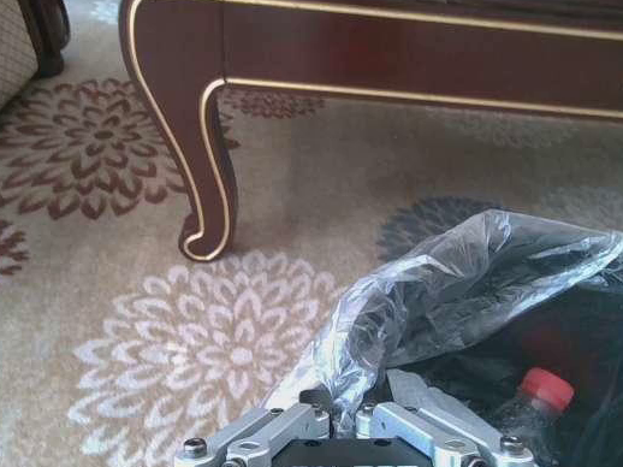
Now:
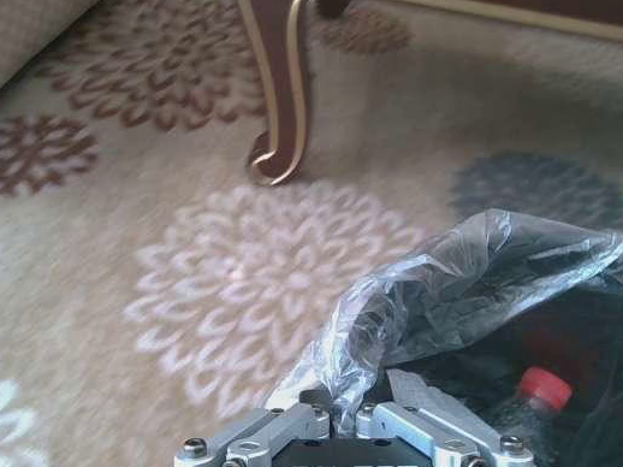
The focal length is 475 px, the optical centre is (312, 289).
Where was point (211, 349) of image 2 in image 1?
[159, 441]
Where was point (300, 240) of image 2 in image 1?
[238, 314]
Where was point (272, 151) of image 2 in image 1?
[201, 230]
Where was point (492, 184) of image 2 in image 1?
[415, 233]
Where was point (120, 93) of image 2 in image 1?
[45, 184]
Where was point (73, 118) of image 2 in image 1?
out of view
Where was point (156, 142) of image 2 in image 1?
[87, 231]
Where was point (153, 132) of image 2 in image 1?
[82, 222]
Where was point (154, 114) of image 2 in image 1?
[82, 203]
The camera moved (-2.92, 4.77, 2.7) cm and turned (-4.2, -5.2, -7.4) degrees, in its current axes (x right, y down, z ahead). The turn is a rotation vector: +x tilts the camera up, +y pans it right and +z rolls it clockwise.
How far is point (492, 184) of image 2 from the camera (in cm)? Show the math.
In image 1: (415, 233)
Lens distortion: small
Without the rotation = (415, 233) rotated by (4.2, 5.2, 7.4) degrees = (471, 213)
Disparity in y = 213 - 184 = 29 px
Pixels from centre = 213 - 289 = -76 px
Depth = (focal length * move down - pixels from centre * move ahead) / disparity = (475 * 4.77 - (-76) * 2.7) / 29 = (2265.75 - (-205.2)) / 29 = 2470.95 / 29 = 85.2 cm
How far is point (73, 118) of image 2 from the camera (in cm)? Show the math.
In image 1: out of view, so can't triangulate
Estimated depth ≈ 83.5 cm
